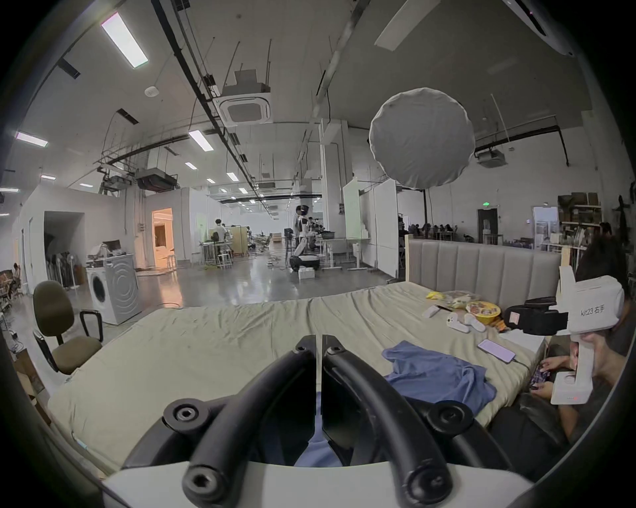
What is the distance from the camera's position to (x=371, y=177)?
274.36 inches

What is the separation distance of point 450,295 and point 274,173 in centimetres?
842.9

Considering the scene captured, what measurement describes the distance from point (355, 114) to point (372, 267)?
17.361ft

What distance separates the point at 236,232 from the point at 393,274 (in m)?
6.02

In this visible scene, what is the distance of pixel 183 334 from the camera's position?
71.3 centimetres

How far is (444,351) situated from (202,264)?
6816 mm

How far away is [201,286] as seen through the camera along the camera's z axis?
3.50 meters

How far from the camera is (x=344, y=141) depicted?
19.855ft

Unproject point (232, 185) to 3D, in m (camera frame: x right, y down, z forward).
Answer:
(-3.597, -2.927, 7.085)

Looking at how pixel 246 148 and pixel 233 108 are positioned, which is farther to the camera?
pixel 246 148

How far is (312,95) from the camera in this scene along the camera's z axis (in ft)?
14.22

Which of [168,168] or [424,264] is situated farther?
[168,168]

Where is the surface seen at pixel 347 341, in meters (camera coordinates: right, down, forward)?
(0.119, 0.348, 0.703)

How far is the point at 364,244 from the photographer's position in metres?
4.52

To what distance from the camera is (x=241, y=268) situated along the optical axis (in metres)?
5.12

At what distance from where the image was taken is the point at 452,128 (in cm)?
90.7

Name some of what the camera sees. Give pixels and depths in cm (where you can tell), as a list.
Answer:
- shirt [437, 375]: 42.1 cm
- office chair [59, 329]

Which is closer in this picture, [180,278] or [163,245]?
[180,278]
